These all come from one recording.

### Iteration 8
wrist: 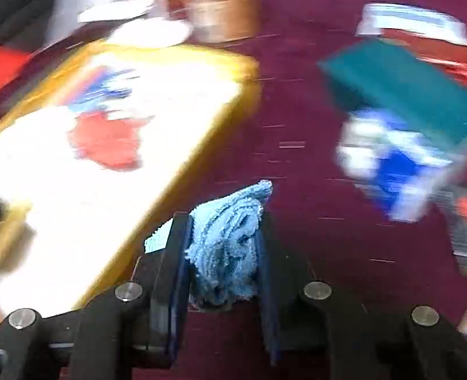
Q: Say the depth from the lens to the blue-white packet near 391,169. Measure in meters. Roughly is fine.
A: 0.23 metres

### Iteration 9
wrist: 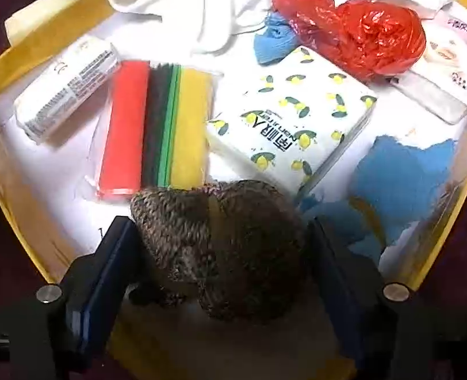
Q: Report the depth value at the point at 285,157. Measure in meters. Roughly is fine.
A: 0.15 metres
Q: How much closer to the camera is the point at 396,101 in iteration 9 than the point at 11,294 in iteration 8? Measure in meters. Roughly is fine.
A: 0.06 metres

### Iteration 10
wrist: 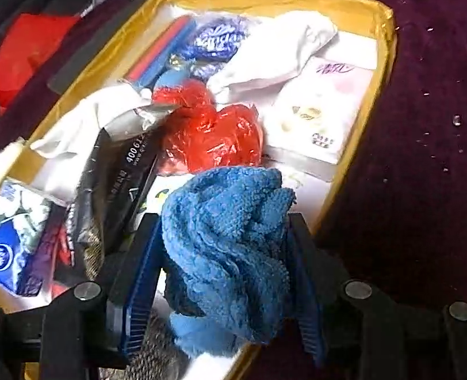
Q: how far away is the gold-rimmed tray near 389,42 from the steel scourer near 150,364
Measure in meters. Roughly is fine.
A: 0.23 metres
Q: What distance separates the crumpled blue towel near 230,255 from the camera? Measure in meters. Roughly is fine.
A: 0.10 metres
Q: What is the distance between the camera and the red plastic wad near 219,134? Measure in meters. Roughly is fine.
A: 0.19 metres
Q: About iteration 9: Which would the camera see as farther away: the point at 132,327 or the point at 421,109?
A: The point at 421,109
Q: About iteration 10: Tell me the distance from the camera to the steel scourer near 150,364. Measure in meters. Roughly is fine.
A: 0.15 metres
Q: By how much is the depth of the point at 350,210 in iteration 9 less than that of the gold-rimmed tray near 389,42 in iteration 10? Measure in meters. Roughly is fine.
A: 0.07 metres
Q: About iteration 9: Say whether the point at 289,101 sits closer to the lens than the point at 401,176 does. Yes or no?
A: No
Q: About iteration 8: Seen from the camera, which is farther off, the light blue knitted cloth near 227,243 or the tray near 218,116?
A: The tray
